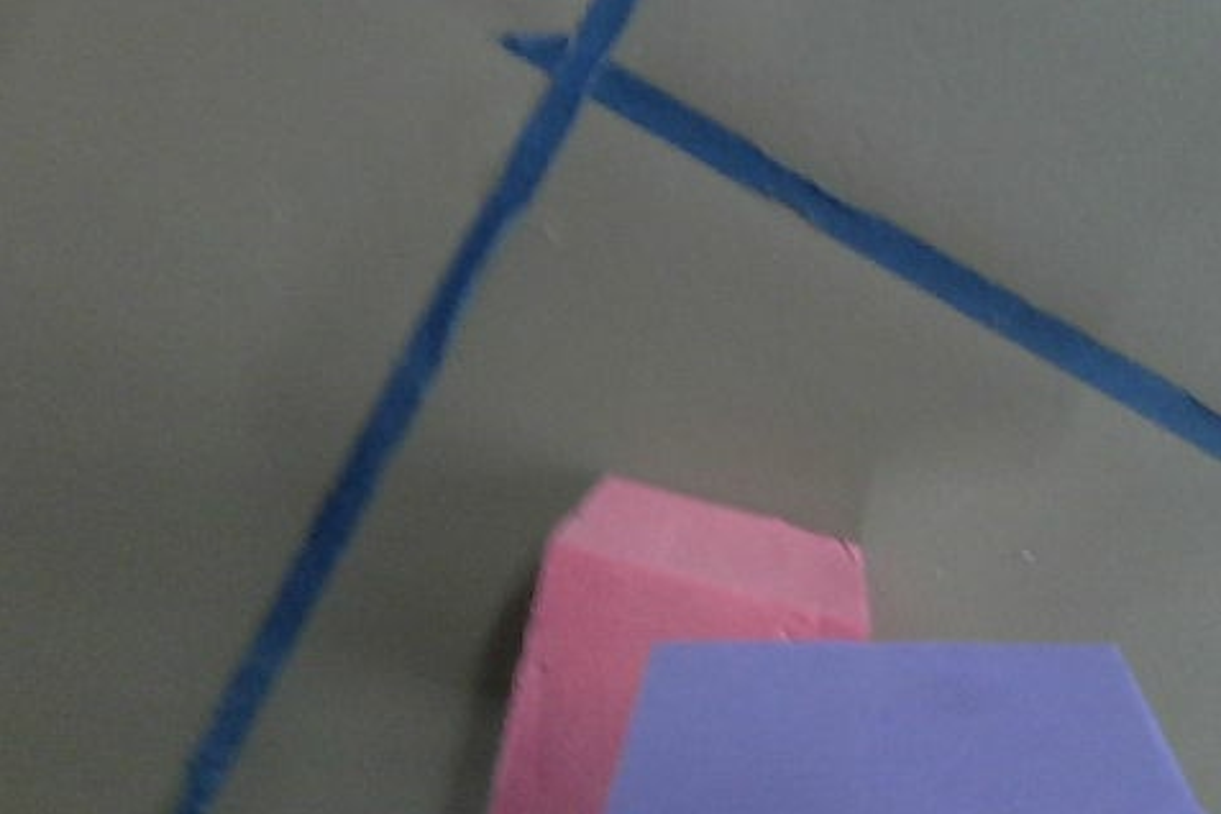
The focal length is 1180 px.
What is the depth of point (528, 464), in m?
0.28
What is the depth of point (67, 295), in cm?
27.9
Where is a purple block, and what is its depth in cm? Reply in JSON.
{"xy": [815, 792], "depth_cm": 15.7}
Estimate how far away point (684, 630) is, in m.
0.22
